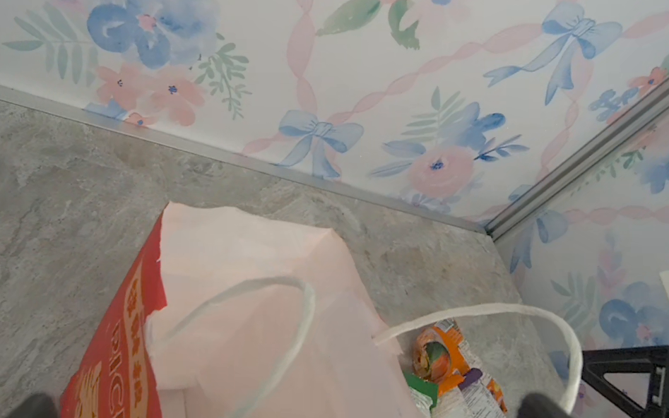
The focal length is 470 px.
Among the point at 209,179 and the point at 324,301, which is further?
the point at 209,179

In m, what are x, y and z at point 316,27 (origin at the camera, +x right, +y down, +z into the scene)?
(-0.025, -0.226, 0.602)

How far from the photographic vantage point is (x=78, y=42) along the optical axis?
53.0 centimetres

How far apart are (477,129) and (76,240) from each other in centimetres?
64.9

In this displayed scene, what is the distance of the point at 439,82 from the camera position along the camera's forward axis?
734 millimetres

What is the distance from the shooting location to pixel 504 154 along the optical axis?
0.916 m

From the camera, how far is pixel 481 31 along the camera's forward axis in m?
0.678

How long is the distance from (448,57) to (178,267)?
55.9 centimetres

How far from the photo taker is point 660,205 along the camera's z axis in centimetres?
86.7

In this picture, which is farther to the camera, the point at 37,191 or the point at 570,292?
the point at 570,292

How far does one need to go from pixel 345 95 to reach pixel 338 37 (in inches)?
3.97

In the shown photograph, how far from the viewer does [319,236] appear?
0.990ft

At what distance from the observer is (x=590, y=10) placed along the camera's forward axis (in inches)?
27.45

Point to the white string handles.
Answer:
[309, 311]

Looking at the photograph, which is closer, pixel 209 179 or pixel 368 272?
pixel 209 179

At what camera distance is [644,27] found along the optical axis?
74.9 cm

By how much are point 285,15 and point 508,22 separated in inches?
12.92

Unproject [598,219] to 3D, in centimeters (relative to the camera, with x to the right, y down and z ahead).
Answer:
(48.8, 1.0, 94.5)
